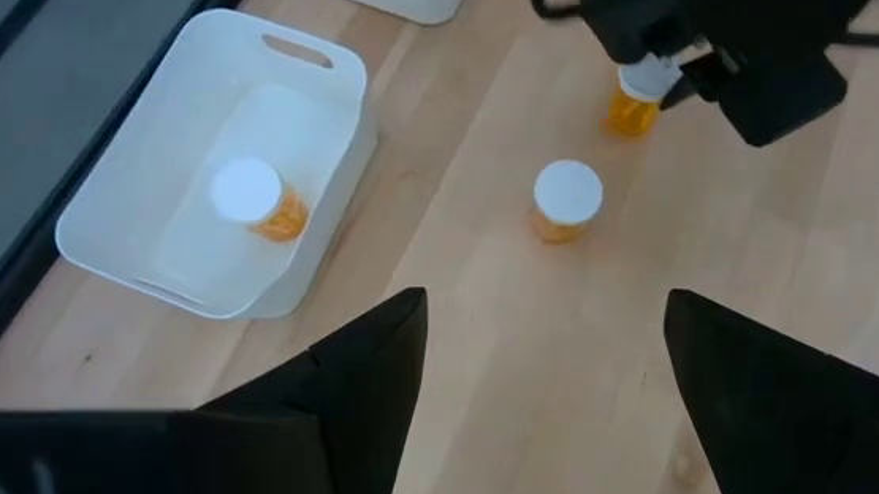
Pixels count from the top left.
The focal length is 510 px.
[request] Does a band rising from the image's bottom edge touch the bottle at pixel (646, 78) before it touches the white cap at pixel (569, 187)?
[reply] No
[request] Pulling the bottle at pixel (646, 78) to centre it in the picture: is the trailing edge its left or right side?
[reply] Right
[request] A horizontal line sweeps up the photo from the bottom edge. Which of the white cap at pixel (569, 187) or the bottle at pixel (646, 78) does it touch first?
[reply] The white cap
[request] Rotating the image by a half turn, which half holds the bottle at pixel (646, 78), right or left?
[reply] Left
